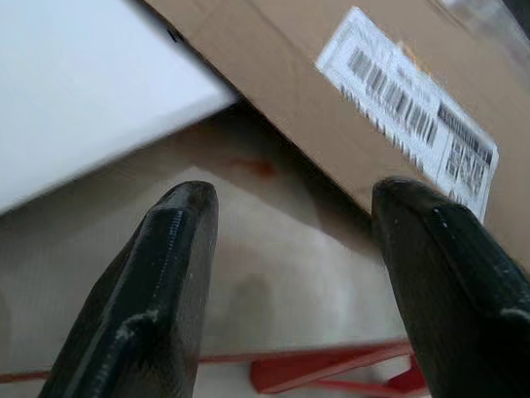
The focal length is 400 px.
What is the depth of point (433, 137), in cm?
17.2
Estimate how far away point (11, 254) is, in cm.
9.9
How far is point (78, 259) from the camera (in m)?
0.105
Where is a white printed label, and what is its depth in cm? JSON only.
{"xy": [404, 103], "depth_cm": 17.1}
